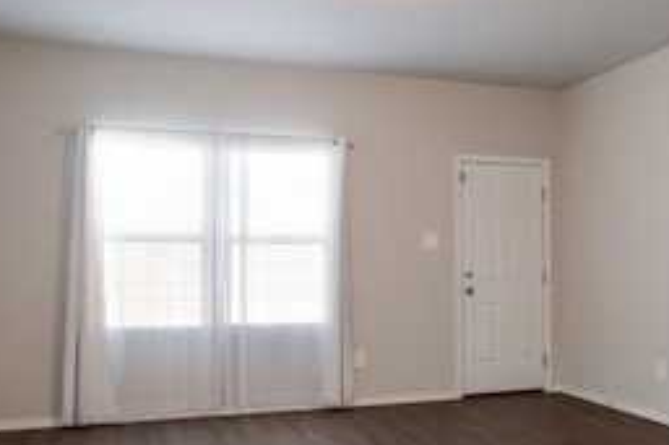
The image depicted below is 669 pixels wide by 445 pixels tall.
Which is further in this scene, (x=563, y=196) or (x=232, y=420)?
(x=563, y=196)

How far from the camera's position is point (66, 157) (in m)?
5.21

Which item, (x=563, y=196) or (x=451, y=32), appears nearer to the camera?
(x=451, y=32)

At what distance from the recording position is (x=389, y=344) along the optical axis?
5.66m

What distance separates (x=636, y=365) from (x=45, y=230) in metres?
4.40

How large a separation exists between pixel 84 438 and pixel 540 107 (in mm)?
4500

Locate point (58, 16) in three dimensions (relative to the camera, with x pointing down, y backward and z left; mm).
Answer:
(-1240, -4647, 1655)

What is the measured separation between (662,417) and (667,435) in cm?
41

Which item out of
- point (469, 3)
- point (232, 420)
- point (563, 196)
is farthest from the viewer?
point (563, 196)

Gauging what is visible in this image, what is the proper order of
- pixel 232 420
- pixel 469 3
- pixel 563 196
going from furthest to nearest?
1. pixel 563 196
2. pixel 232 420
3. pixel 469 3

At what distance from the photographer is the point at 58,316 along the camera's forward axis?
16.8 ft

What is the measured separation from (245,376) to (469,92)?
3.02m

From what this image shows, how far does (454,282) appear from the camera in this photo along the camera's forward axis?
5.84 m

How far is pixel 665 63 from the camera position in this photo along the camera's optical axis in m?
4.86

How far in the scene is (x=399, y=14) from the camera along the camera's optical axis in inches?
174

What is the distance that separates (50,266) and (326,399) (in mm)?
2201

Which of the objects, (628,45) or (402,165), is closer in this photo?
(628,45)

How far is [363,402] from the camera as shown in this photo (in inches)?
219

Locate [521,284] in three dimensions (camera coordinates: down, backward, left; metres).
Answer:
(0.56, -5.99, -1.68)

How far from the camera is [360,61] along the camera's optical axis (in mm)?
5462

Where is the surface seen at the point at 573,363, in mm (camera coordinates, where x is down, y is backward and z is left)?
(1241, -5836, -2115)

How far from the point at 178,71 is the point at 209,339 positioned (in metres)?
1.99

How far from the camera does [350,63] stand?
18.2 feet
